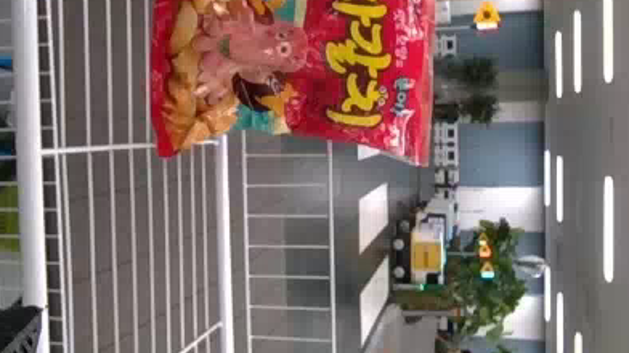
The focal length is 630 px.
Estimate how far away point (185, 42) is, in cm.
43.2
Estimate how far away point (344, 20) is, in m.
0.452
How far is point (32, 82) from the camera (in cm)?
30.6
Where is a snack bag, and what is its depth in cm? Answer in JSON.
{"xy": [299, 42], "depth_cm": 44.0}
